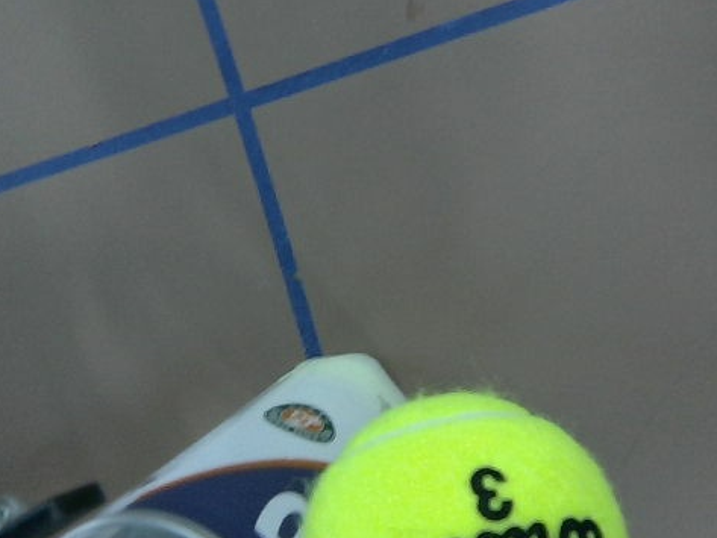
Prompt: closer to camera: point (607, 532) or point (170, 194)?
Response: point (607, 532)

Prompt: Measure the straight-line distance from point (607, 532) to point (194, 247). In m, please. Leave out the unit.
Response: 0.322

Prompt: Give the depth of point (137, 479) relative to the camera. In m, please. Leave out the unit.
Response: 0.444

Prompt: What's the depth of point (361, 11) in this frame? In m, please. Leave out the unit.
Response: 0.371

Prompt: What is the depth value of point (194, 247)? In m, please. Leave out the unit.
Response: 0.414

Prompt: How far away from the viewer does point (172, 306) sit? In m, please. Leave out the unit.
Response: 0.423

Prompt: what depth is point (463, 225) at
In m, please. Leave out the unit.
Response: 0.371

